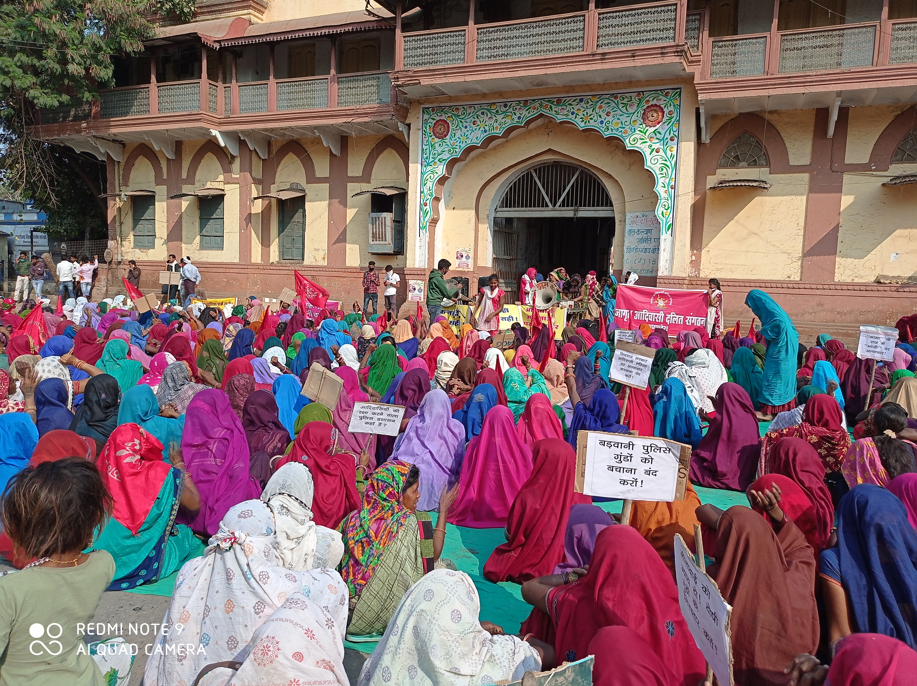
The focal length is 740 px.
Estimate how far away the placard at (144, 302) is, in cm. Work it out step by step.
Edge pixels: (135, 307), (156, 298)
True size ≈ 31.8 cm
Size in the image = sqrt((156 - 135)^2 + (307 - 298)^2) = 23 px
Depth = focal length * true size / size in the image = 740 * 31.8 / 23 = 1023.1 cm
